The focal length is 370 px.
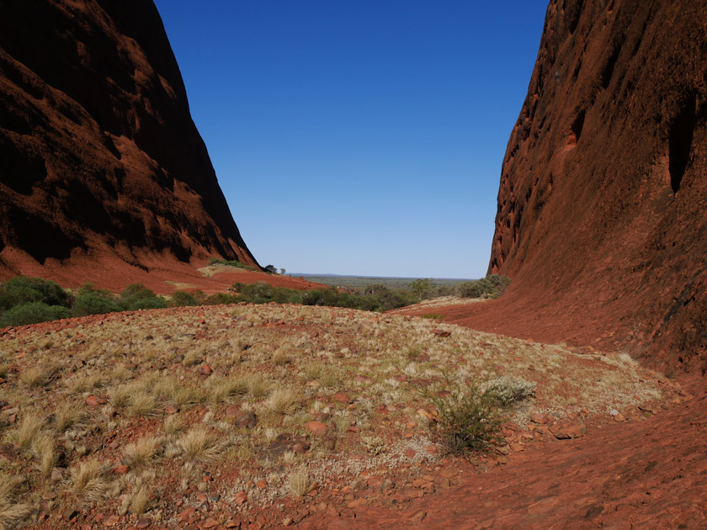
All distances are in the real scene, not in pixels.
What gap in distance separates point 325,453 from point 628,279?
11.5 meters

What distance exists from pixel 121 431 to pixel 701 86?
16745mm

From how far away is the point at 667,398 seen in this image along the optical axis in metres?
6.51

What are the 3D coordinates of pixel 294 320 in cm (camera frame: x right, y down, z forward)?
(-168, 158, 1041)

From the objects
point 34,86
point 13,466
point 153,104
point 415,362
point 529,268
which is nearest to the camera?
point 13,466

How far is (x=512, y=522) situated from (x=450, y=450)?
6.54ft

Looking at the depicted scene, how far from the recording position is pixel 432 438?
209 inches

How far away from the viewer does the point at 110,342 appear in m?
7.94

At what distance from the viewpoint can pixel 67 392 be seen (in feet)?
18.9

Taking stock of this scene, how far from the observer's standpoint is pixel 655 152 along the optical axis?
41.9 feet

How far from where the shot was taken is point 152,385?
6074 millimetres

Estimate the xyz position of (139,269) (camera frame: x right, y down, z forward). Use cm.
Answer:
(-2018, 44, 3469)

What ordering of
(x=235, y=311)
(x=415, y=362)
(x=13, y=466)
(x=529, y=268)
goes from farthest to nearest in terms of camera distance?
(x=529, y=268) > (x=235, y=311) > (x=415, y=362) > (x=13, y=466)

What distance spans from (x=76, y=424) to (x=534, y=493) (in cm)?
566

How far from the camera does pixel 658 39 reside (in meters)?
13.9

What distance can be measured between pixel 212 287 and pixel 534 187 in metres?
28.7

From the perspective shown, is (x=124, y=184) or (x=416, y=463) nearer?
(x=416, y=463)

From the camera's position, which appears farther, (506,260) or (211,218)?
(211,218)

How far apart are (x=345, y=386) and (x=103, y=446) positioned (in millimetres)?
3614

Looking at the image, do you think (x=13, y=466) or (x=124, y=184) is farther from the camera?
(x=124, y=184)

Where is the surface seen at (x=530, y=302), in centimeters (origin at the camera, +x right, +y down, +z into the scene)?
(833, 176, 1731)

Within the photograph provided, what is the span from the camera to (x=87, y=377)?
6195mm

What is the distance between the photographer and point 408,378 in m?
7.19
